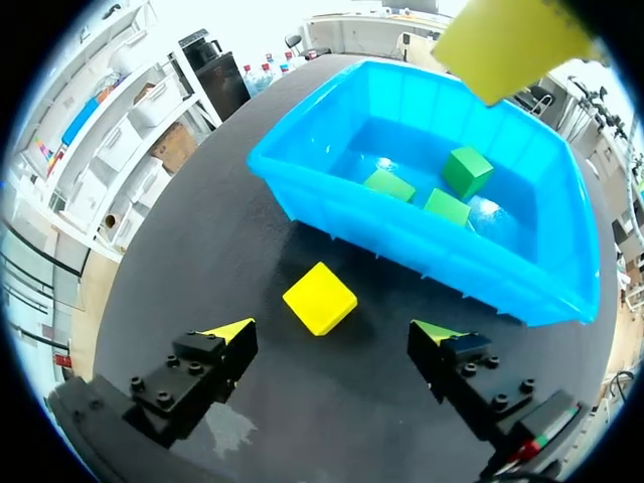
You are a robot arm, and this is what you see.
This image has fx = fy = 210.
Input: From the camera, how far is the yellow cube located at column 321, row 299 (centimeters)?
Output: 11.2 centimeters
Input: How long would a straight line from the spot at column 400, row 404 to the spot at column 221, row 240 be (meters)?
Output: 0.192 meters
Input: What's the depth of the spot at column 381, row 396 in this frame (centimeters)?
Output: 11.0 centimeters
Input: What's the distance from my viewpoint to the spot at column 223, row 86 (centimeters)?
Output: 98.7 centimeters
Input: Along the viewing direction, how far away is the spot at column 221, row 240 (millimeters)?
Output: 172 millimeters
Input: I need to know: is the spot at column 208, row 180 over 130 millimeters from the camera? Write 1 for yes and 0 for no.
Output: 1
